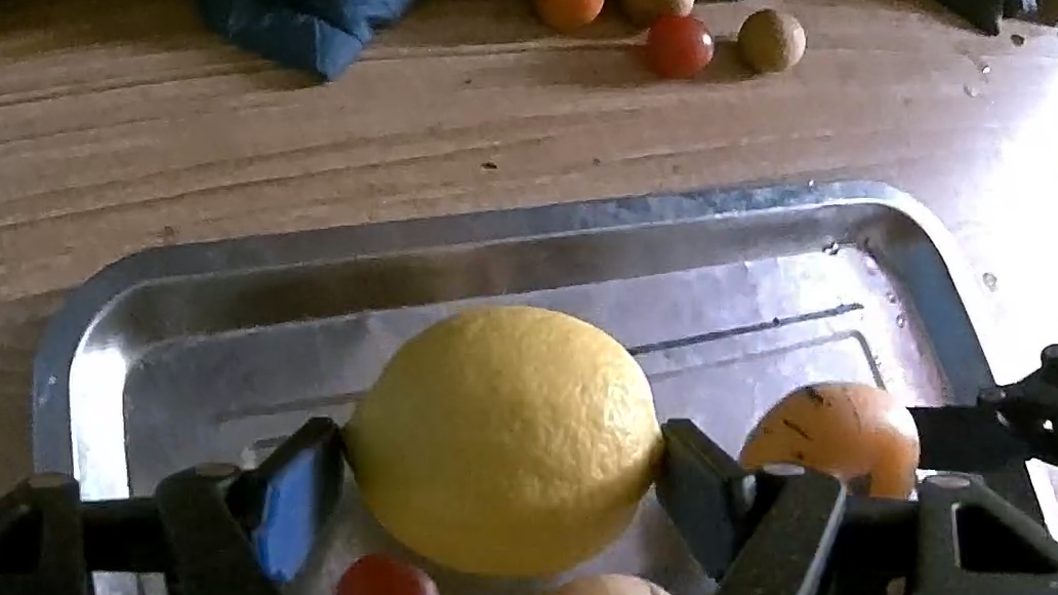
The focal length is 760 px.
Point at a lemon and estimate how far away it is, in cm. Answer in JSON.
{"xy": [505, 444], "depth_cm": 12.5}
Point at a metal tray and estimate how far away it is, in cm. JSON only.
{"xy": [193, 352], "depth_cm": 19.2}
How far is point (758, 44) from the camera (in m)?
0.28
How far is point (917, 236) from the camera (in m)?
0.25
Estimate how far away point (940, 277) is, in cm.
24.8
